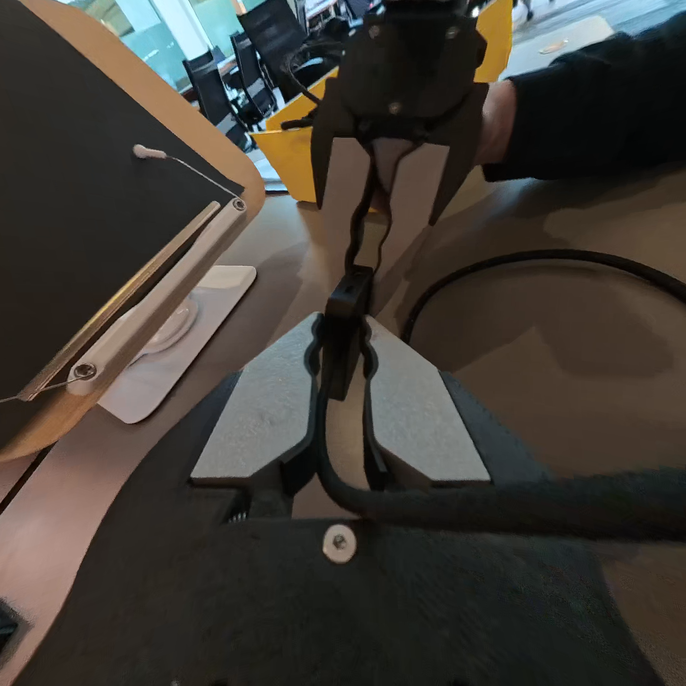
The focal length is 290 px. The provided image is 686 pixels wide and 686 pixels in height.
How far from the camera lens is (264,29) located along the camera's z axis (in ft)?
5.434

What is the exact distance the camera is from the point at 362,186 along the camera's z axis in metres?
0.164

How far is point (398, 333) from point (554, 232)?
0.492 feet

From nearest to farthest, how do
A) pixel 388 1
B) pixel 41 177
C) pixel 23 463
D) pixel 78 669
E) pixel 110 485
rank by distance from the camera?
pixel 78 669, pixel 388 1, pixel 41 177, pixel 110 485, pixel 23 463

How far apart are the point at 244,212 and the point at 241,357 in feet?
0.470

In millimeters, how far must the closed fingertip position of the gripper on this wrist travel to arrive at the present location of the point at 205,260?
170

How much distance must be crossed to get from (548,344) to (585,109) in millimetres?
174

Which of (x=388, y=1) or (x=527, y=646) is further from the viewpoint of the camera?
(x=388, y=1)

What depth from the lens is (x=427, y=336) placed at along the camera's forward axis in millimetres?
219

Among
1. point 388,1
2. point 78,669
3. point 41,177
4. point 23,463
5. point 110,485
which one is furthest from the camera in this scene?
point 23,463

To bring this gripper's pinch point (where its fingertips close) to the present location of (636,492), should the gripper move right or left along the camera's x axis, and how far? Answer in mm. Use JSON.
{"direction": "right", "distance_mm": 36}

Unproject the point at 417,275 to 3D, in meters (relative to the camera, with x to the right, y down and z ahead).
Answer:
(0.068, -0.062, 0.262)

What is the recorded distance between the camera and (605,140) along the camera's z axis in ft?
0.698

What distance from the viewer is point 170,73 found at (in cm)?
476.7

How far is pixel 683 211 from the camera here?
19.9 cm

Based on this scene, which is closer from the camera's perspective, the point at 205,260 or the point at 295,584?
the point at 295,584

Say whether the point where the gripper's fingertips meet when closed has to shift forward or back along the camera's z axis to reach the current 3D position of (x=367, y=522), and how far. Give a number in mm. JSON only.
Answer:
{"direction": "back", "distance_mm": 99}

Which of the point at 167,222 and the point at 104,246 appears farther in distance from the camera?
the point at 167,222

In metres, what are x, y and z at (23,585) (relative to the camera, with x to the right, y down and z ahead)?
(-0.250, 0.190, 0.225)

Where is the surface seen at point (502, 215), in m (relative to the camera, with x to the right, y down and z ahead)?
(0.147, -0.117, 0.264)

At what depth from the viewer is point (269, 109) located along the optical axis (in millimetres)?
3367

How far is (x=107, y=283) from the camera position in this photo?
0.726 feet

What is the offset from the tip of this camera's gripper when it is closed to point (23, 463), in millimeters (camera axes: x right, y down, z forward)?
(-358, 150, 170)

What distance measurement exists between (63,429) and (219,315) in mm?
178

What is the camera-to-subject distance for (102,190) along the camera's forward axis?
0.768 feet

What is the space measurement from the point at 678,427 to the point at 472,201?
0.801 ft

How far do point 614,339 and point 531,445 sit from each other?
0.082 m
